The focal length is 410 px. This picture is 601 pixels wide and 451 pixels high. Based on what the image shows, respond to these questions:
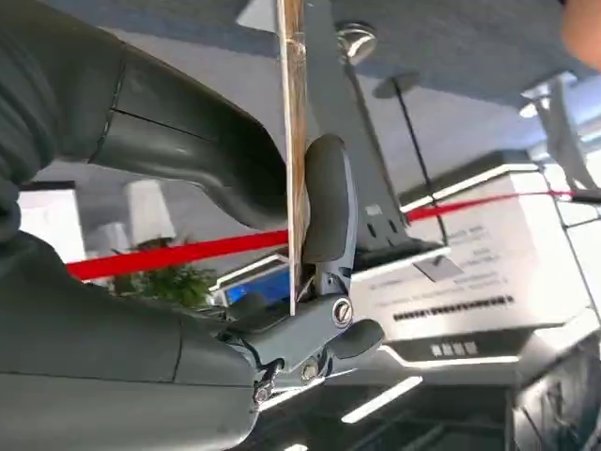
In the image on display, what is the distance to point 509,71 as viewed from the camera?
282.1 centimetres

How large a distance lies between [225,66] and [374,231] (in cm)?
110.5

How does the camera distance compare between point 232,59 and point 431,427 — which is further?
point 431,427

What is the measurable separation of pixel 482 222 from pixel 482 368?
199.7 cm

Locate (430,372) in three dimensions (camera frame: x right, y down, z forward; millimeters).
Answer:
(1973, 2230, 6126)

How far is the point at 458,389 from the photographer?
5790mm

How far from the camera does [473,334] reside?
553.1 cm

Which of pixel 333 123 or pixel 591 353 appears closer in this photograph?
pixel 333 123

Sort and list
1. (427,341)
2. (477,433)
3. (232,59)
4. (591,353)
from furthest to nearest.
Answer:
(427,341) > (477,433) > (591,353) > (232,59)

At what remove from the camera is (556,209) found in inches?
216.94

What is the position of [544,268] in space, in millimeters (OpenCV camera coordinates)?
(2919, 511, 4829)

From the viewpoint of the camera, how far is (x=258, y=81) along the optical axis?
2042 millimetres

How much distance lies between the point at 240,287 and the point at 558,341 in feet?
22.473

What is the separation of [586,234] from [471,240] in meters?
1.516

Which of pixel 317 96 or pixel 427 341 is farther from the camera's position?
pixel 427 341

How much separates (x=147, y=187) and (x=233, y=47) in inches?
57.95

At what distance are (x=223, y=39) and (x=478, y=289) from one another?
4.915 meters

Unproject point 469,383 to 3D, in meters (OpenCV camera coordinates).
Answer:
(2.363, 2.219, 5.648)

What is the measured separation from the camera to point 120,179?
2.774m

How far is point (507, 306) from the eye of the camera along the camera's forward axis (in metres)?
5.173

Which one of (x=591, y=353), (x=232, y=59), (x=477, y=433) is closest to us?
(x=232, y=59)

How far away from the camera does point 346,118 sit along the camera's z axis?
1360 millimetres

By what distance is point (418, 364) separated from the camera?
627.4 cm
